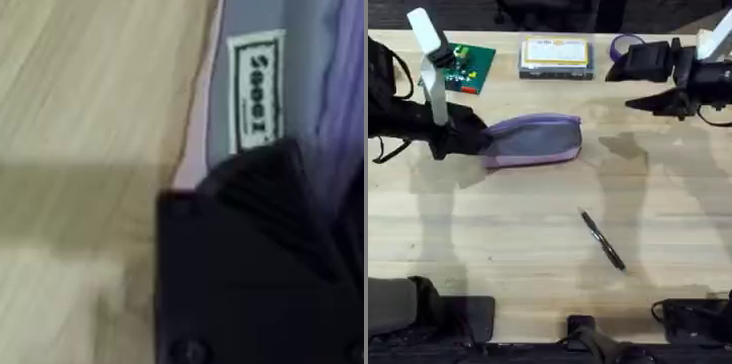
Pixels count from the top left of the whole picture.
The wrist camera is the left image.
the surface at (16, 236) camera range (cm) ... 26.0
the surface at (267, 306) camera range (cm) ... 13.0
the surface at (8, 329) camera range (cm) ... 25.7
the surface at (355, 68) camera range (cm) ... 18.3
the surface at (79, 341) camera range (cm) ... 25.9
the surface at (51, 291) camera range (cm) ... 26.0
the surface at (172, 121) depth (cm) ... 27.0
